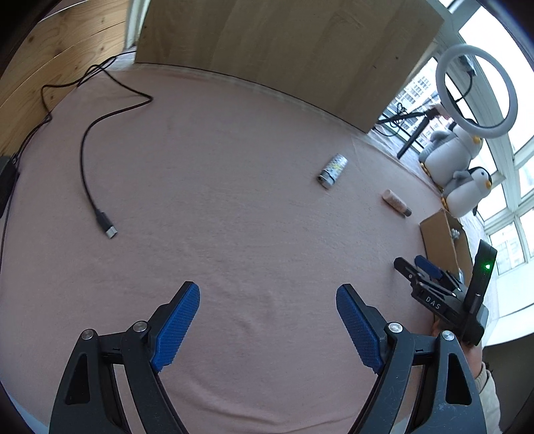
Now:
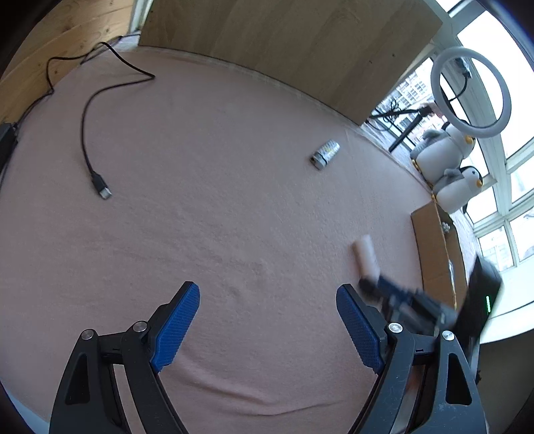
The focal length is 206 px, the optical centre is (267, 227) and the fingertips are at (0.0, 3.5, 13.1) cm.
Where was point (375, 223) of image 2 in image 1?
[384, 239]
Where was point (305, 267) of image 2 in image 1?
[314, 295]
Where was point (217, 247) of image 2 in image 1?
[225, 283]
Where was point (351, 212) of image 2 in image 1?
[361, 231]
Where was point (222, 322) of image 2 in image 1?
[234, 354]
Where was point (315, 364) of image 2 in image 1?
[325, 385]
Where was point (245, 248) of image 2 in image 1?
[253, 282]
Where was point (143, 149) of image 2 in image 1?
[145, 182]
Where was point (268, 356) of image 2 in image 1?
[279, 381]
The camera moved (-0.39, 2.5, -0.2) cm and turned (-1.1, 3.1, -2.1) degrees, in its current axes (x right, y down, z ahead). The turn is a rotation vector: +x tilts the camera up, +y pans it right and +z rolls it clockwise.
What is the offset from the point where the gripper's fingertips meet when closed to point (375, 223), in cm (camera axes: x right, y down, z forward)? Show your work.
Match in image 1: (384, 239)
Lens distortion: too large to triangulate
Depth: about 28.0 cm
Right of the camera: about 16.2 cm
Down from the camera: about -0.7 cm
Offset = (right, down, depth) - fingertips = (16.2, -0.7, 28.0) - (0.0, 3.5, 13.1) = (16.2, -4.2, 14.9) cm
Would closing now pinch that exact spot? no
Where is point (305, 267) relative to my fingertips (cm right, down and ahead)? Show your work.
Match in image 1: (314, 295)
Lens distortion: too large to triangulate
Depth: about 19.4 cm
Right of the camera = (x - centre x) * depth / focal length = (305 - 267) * 19.4 / 206 = 3.6 cm
Down from the camera = (y - centre y) * depth / focal length = (267 - 227) * 19.4 / 206 = 3.8 cm
Offset = (right, down, depth) - fingertips = (3.6, 3.8, 19.4) - (0.0, 3.5, 13.1) = (3.6, 0.3, 6.3) cm
Would closing now pinch that exact spot? no
